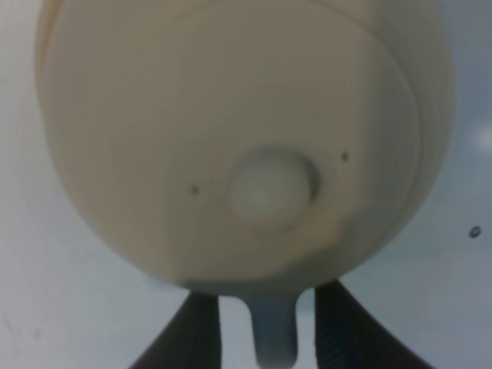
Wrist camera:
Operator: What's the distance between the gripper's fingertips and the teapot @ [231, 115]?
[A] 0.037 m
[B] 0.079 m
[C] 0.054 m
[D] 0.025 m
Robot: C
